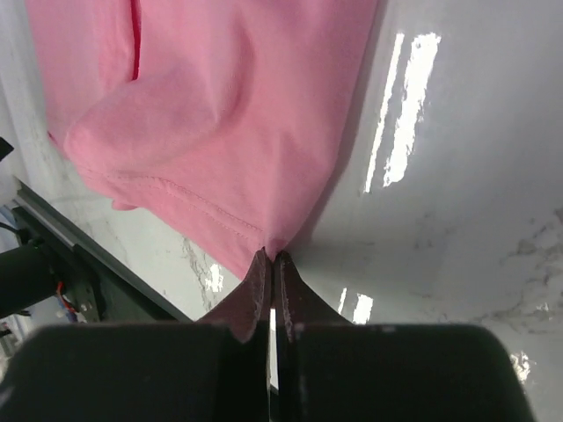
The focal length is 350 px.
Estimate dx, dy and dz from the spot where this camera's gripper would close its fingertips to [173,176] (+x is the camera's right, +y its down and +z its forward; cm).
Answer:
(-5.2, -3.9, 2.6)

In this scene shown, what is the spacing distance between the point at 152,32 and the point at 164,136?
47 millimetres

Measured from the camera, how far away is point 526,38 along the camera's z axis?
7.8cm

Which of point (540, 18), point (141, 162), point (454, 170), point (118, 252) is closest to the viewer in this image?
point (540, 18)

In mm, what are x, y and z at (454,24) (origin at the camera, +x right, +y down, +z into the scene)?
(44, -47, 85)

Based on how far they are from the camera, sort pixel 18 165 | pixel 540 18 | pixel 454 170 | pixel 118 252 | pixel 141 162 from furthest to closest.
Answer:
1. pixel 18 165
2. pixel 118 252
3. pixel 141 162
4. pixel 454 170
5. pixel 540 18

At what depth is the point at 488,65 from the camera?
0.08 m

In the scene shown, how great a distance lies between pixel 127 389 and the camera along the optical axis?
3.0 centimetres

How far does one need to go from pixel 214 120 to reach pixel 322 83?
51 millimetres

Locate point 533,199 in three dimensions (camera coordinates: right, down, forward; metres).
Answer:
(0.065, -0.003, 0.087)

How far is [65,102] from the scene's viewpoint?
238mm

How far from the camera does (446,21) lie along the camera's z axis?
86 millimetres

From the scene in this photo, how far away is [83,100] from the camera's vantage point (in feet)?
0.72

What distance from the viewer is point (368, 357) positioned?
0.03m

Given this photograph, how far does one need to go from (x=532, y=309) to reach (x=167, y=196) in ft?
0.53

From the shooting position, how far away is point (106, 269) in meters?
0.31

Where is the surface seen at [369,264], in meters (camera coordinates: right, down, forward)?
(0.032, 0.019, 0.125)

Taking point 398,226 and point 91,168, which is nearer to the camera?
point 398,226

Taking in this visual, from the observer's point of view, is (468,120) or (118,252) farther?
(118,252)

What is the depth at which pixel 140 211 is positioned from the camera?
0.23m

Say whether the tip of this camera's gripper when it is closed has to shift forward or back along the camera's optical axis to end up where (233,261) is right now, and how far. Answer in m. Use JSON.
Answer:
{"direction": "forward", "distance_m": 0.021}

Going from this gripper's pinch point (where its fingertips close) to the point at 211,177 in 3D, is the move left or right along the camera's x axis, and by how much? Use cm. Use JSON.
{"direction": "left", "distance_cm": 3.0}

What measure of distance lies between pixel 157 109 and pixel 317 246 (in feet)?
0.31

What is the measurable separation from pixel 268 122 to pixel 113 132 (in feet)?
0.29

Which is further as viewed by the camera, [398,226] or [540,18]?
[398,226]

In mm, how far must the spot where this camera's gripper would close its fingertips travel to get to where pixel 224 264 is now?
38

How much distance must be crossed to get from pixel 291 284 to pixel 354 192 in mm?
39
